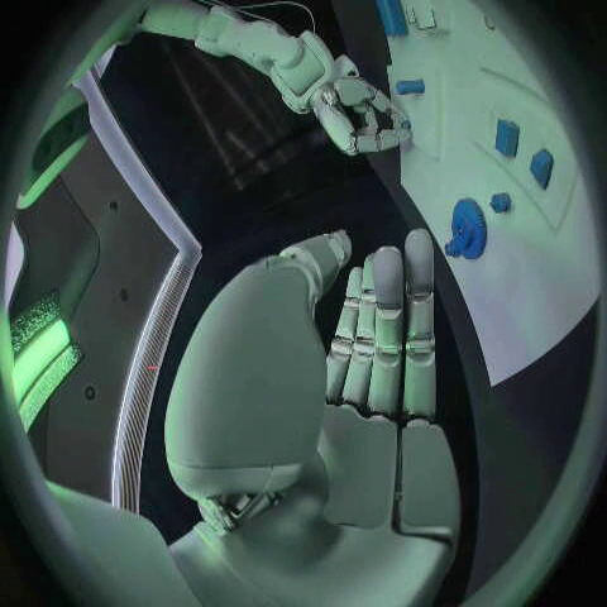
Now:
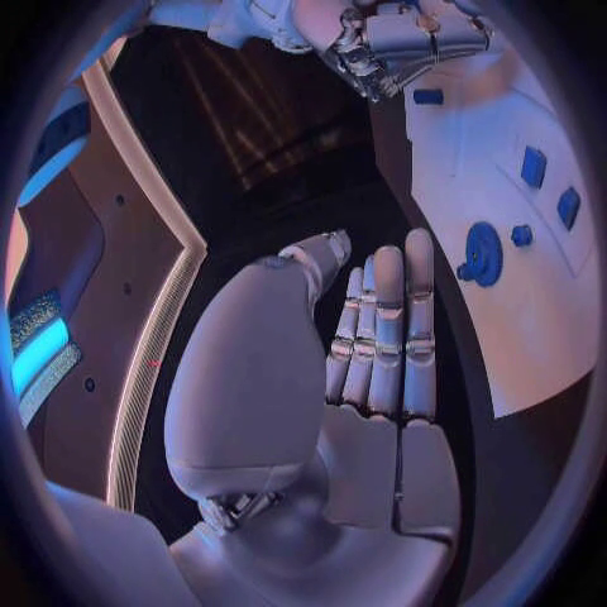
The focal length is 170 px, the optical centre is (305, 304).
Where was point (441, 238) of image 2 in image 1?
[429, 221]
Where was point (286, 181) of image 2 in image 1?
[278, 179]
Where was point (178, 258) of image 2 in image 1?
[174, 261]
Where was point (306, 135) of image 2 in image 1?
[297, 133]
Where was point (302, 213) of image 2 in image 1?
[295, 209]
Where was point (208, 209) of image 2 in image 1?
[201, 211]
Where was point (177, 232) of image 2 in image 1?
[171, 234]
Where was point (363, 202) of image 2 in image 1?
[355, 196]
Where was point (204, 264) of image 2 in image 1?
[199, 266]
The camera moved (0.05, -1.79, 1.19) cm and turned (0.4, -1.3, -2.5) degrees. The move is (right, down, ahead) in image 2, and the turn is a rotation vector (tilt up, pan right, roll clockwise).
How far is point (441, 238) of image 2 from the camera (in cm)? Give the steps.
In image 1: (429, 221)
Lens distortion: too large to triangulate
Depth ~ 23.4 cm
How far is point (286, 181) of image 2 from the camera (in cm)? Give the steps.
In image 1: (278, 179)
Lens distortion: too large to triangulate
Depth ~ 112.9 cm
